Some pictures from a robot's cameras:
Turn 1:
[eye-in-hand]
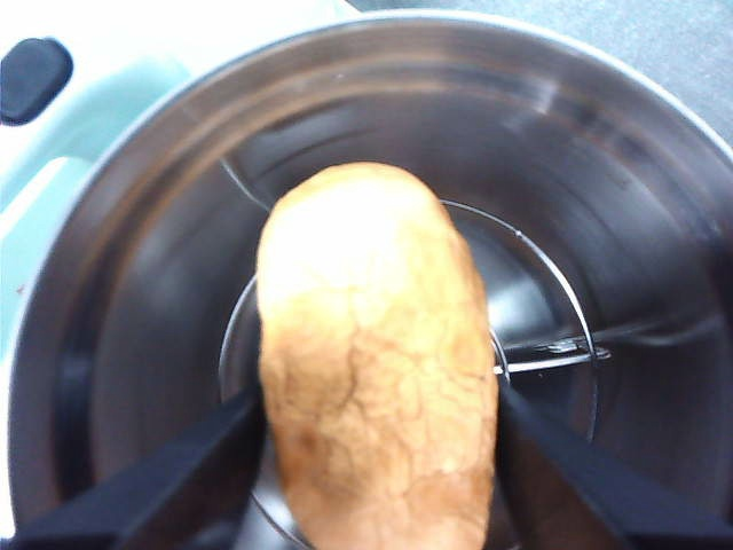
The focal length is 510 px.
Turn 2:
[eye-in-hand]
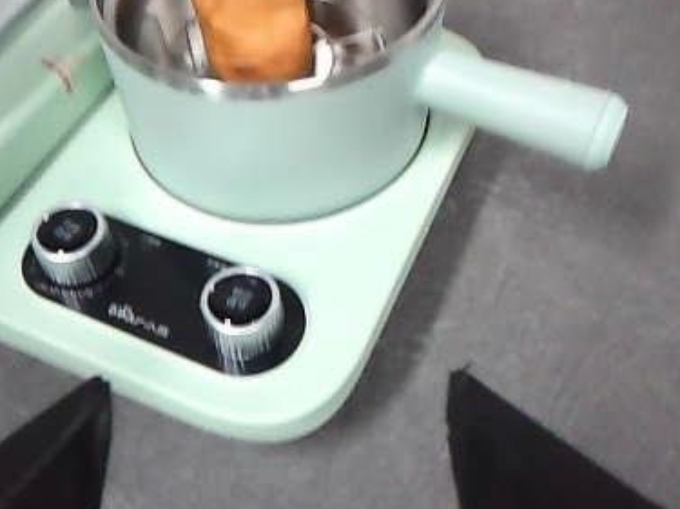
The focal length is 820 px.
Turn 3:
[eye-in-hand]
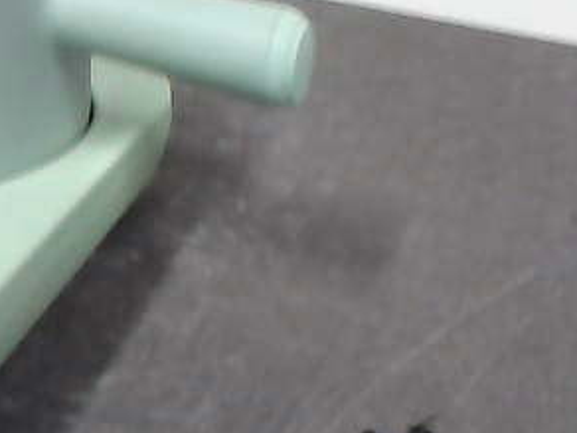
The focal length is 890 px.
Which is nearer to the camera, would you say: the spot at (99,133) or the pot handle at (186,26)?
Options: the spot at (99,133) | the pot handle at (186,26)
the pot handle at (186,26)
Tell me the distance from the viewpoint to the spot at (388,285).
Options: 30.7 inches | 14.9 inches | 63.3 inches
14.9 inches
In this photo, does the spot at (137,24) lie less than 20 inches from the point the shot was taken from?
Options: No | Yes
Yes
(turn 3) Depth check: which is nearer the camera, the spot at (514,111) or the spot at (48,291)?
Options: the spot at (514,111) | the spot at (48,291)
the spot at (48,291)
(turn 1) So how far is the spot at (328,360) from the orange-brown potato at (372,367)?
0.3 inches
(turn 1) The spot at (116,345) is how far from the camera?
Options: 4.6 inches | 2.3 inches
4.6 inches
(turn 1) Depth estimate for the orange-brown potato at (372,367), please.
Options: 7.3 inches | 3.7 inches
3.7 inches
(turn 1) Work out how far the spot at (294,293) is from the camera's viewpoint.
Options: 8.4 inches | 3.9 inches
3.9 inches
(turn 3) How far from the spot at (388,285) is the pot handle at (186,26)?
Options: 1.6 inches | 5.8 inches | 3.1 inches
5.8 inches
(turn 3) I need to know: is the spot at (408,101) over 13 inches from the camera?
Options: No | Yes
Yes
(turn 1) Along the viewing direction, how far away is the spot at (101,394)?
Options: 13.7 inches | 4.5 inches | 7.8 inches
4.5 inches
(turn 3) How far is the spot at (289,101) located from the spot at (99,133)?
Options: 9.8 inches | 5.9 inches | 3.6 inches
3.6 inches
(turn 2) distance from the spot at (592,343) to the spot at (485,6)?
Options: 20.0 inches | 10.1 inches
10.1 inches
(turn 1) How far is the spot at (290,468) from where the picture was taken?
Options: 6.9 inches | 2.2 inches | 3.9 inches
3.9 inches
